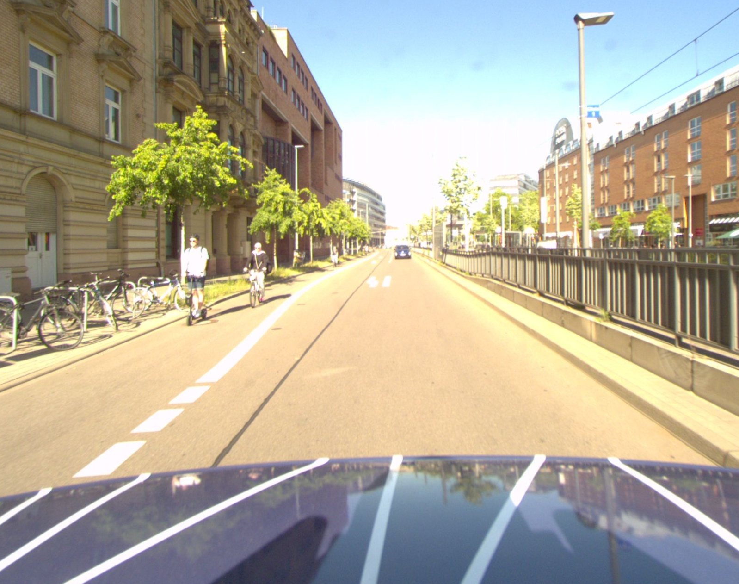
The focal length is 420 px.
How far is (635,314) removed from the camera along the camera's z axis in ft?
15.5

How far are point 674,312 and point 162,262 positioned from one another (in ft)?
60.9

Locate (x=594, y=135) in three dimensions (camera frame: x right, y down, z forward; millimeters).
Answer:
(40255, -27674, 69678)

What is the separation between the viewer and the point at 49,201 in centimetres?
1320

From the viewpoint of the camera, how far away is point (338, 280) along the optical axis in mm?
21192

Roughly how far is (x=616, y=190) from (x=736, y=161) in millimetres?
22177

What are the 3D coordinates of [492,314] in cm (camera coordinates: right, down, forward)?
(283, 49, 953)

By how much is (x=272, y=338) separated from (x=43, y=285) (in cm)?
944

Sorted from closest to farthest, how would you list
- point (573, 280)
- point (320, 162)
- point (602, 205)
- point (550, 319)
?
point (573, 280)
point (550, 319)
point (320, 162)
point (602, 205)

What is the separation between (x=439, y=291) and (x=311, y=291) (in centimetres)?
523

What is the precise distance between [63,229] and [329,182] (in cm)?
4651

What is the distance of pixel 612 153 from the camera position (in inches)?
2521

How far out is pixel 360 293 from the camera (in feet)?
49.7

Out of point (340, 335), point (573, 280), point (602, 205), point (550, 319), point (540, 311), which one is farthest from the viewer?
point (602, 205)

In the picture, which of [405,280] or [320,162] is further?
[320,162]

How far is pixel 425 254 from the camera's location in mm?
44645

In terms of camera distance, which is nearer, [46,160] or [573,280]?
[573,280]

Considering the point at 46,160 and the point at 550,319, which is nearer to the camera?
the point at 550,319

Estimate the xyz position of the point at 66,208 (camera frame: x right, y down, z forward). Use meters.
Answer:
(-9.23, -2.60, 13.44)

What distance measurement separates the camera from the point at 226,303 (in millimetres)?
14334

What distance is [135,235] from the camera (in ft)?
54.9

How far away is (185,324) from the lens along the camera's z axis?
957 cm

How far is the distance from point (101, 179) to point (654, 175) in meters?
62.6
